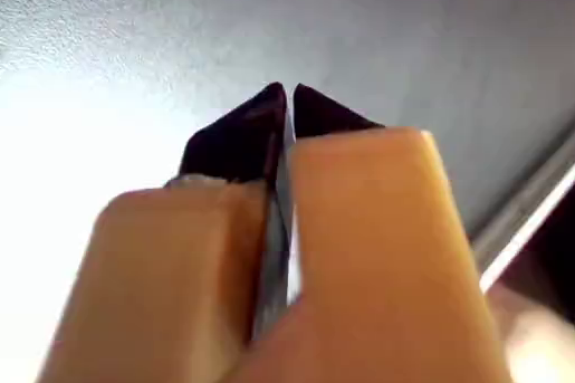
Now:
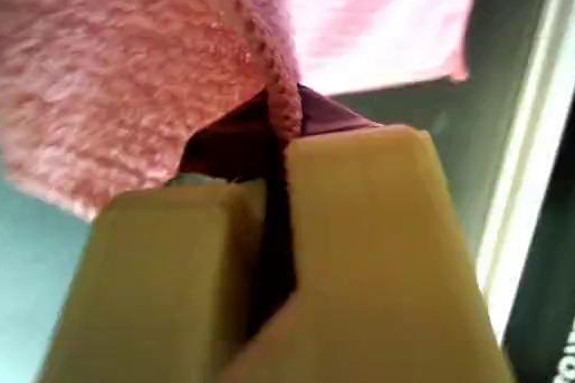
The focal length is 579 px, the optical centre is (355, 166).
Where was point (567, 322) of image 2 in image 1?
out of view
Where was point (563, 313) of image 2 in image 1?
out of view
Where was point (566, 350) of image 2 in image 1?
out of view
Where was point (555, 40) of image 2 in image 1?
out of view
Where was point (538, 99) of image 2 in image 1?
out of view
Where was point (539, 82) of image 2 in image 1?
out of view
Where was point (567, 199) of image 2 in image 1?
out of view
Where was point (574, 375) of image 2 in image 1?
out of view
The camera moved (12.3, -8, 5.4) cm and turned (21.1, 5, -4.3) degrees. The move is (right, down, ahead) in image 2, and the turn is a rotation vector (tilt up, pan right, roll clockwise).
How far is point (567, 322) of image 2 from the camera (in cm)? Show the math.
Match in image 1: out of view, so can't triangulate
Estimated depth ~ 49.4 cm
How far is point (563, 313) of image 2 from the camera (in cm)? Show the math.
Match in image 1: out of view, so can't triangulate
Estimated depth ~ 49.5 cm
